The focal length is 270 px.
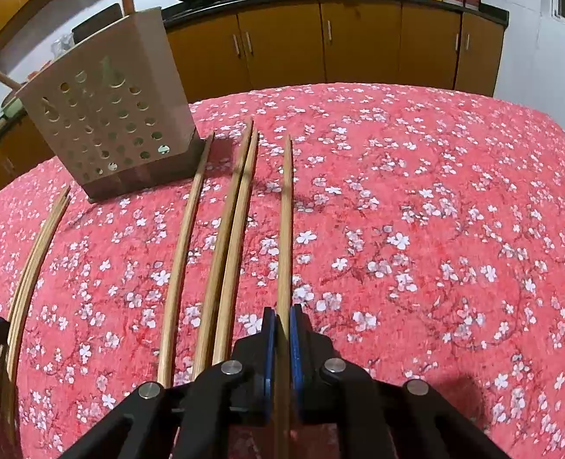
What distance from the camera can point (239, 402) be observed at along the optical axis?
0.209 feet

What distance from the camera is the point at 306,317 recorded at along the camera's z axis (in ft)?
0.39

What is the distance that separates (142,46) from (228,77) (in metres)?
1.23

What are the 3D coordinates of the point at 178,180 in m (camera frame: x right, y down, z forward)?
(-0.088, -0.043, 0.213)

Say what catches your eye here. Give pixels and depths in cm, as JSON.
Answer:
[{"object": "cloth", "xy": [456, 248], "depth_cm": 13.7}, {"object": "single chopstick", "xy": [285, 226], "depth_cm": 16.4}, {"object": "beige perforated holder", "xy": [110, 118], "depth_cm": 15.9}]

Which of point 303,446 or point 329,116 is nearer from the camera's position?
point 303,446

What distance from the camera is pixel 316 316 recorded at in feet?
0.41

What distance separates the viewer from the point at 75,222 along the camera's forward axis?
20.6 cm

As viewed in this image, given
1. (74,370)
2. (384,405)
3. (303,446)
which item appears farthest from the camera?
(74,370)

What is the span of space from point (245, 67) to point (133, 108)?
1.20 metres

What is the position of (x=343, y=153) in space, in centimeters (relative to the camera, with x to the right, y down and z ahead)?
(4.9, -6.1, 20.6)

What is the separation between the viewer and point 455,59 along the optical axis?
1.04 m

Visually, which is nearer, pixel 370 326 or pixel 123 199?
pixel 370 326

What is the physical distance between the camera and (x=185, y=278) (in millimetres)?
149

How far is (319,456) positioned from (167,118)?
0.22m

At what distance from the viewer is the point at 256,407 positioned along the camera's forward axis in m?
0.06

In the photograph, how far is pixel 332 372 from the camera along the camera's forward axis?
0.07 m

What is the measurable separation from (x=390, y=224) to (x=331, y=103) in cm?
18.0
